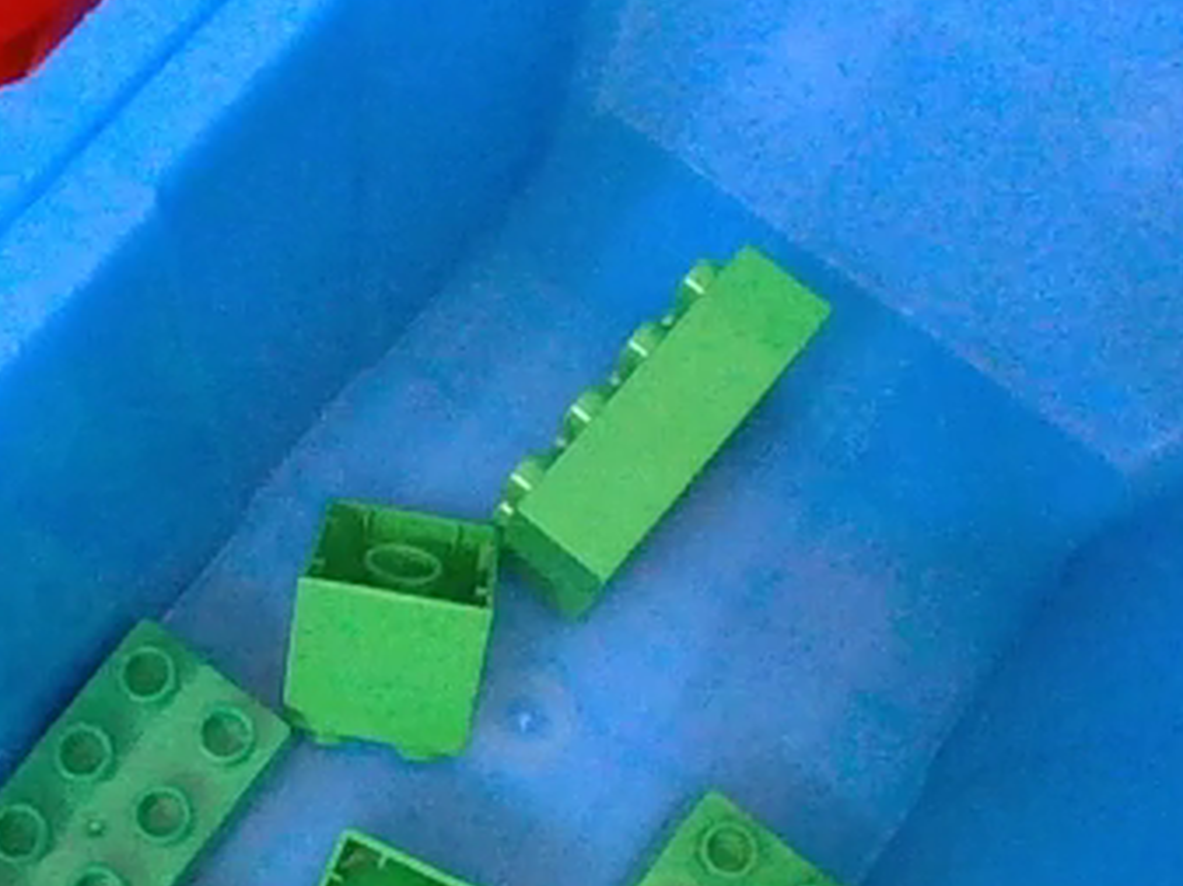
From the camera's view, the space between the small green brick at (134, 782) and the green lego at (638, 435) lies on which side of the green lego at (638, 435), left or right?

Left.

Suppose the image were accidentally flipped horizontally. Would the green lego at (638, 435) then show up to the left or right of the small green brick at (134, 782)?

Left.

